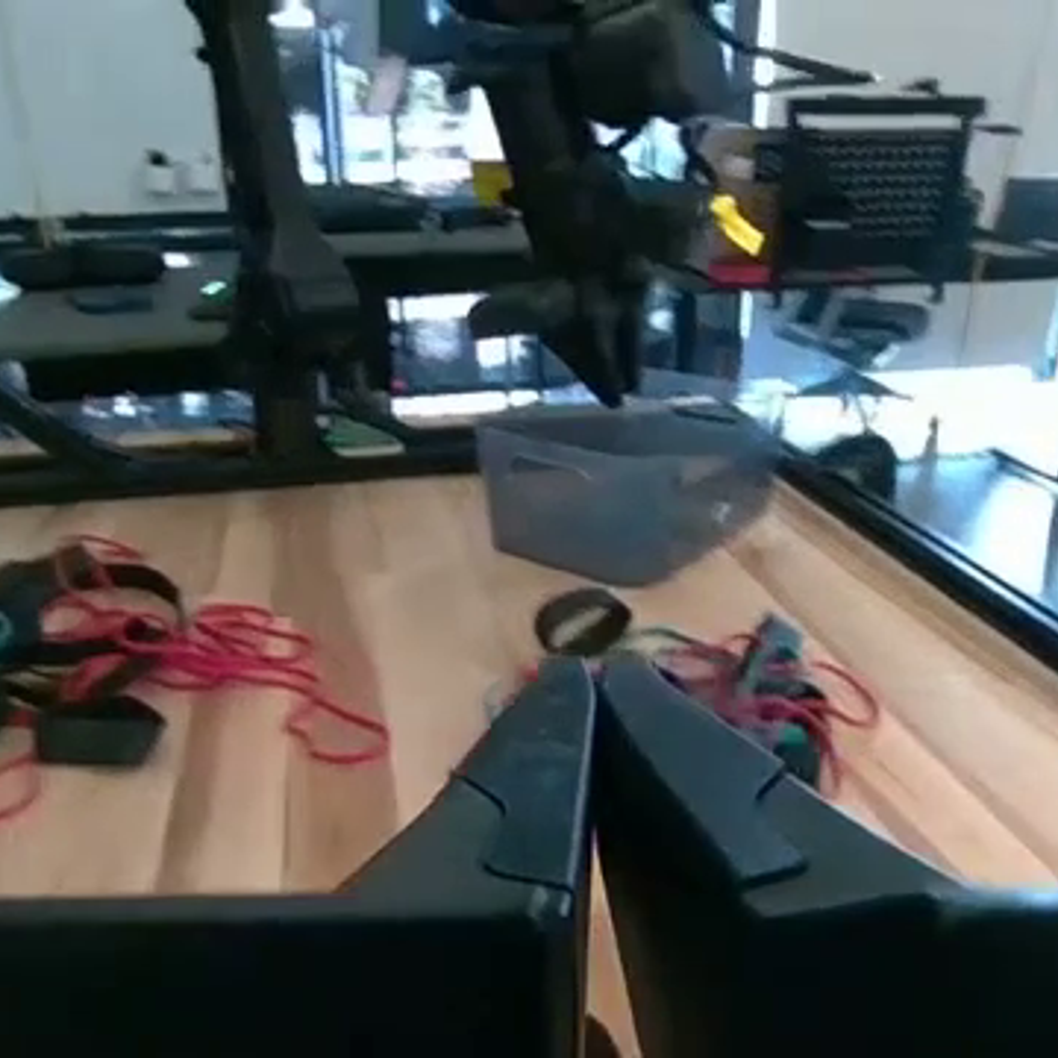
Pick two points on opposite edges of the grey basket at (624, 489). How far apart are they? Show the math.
True size ≈ 18.7 cm
Edges: (488, 501), (767, 492)
Apparent size = sqrt((767 - 488)^2 + (501 - 492)^2) = 279 px
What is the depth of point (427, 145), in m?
3.264
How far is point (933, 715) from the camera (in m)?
0.424
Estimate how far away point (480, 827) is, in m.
0.065
